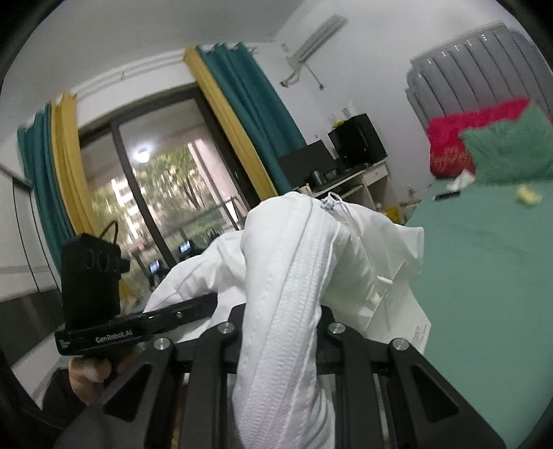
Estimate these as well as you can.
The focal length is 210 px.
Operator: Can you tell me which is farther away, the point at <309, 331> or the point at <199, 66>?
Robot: The farther one is the point at <199, 66>.
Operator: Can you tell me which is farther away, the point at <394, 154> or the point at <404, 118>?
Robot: The farther one is the point at <394, 154>.
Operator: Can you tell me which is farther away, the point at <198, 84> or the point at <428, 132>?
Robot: The farther one is the point at <198, 84>.
